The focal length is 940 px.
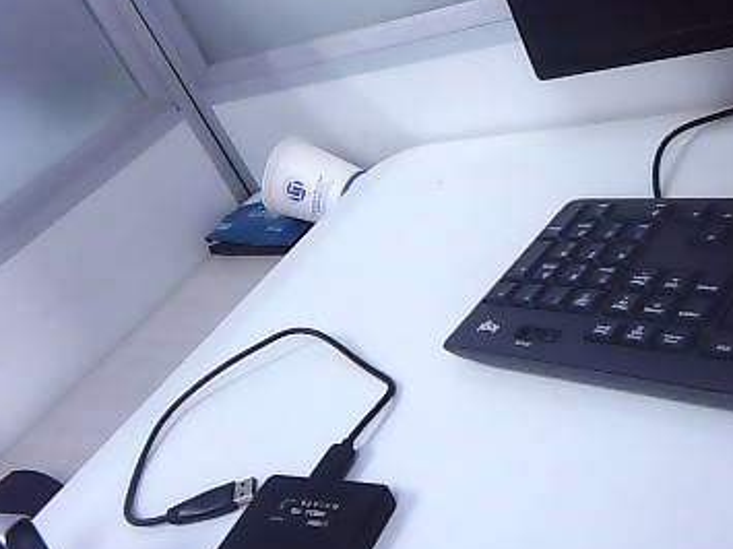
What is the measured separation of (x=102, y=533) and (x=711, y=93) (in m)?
0.48

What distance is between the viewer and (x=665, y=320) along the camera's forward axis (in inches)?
17.11

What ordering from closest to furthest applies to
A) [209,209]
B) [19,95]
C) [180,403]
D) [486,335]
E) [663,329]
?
[663,329] → [486,335] → [180,403] → [19,95] → [209,209]

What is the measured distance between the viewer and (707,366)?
399 mm

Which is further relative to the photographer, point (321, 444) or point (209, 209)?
point (209, 209)

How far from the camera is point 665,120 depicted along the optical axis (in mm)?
643

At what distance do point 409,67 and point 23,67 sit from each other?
347 mm

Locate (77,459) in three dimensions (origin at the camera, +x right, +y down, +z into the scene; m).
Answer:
(-0.226, 0.146, 0.750)

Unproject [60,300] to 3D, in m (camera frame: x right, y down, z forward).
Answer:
(-0.271, 0.024, 0.857)

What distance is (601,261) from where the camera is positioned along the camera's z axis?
1.638 ft

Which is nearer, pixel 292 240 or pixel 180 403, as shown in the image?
pixel 180 403

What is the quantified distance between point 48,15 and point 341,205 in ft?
1.08

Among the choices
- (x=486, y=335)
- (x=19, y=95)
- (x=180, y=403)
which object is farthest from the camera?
(x=19, y=95)

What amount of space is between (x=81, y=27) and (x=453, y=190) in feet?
1.35

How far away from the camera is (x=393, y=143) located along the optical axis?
834 millimetres

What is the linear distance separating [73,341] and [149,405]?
0.823 ft

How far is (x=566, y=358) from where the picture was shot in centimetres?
45.0

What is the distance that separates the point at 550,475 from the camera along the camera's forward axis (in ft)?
1.37

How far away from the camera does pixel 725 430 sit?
1.278 feet

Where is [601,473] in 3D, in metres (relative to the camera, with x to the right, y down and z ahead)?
(0.103, 0.087, 0.402)

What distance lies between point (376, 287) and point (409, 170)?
171mm

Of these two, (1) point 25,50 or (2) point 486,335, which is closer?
(2) point 486,335

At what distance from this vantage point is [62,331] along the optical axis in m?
0.86
